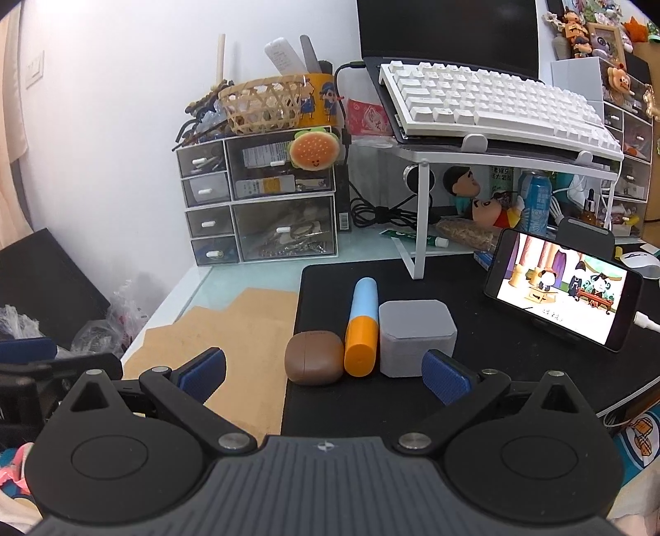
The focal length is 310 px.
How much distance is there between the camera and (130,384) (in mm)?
75

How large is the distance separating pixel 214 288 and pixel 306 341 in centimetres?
20.2

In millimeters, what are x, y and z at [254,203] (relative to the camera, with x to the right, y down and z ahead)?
(-99, -103, 401)

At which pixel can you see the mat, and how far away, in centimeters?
(371, 407), 19.6 centimeters

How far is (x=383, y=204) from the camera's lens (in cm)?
55.8

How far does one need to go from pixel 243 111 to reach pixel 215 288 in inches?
9.07

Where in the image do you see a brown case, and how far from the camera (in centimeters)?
[314, 357], 21.7 centimeters

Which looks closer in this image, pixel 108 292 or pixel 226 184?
pixel 226 184

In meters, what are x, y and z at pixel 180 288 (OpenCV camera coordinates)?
(-0.199, 0.013, 0.383)

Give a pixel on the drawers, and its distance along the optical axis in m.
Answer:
(258, 199), 0.399 m

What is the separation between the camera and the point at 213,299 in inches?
13.91

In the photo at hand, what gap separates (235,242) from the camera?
1.398ft

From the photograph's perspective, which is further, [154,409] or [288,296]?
[288,296]

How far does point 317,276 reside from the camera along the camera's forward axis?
0.382 metres

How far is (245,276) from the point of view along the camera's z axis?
0.405 m

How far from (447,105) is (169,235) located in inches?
22.30

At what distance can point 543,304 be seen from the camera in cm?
23.3

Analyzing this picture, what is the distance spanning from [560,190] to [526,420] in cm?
59.8

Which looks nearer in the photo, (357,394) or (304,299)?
(357,394)

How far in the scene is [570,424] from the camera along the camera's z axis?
0.049 m
